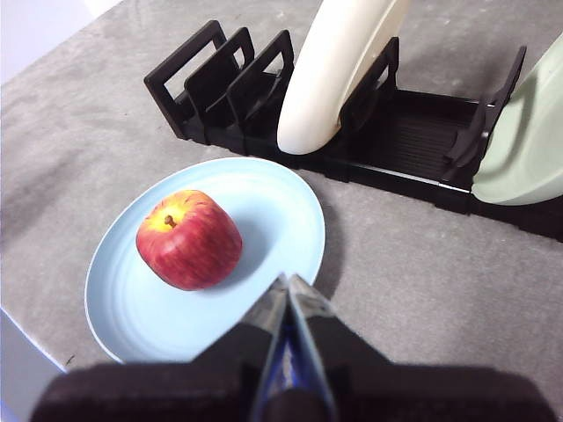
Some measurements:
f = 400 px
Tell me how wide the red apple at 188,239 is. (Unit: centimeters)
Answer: 7.2 cm
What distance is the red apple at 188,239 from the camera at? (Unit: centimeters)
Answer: 25.7 cm
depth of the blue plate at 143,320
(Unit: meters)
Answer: 0.308 m
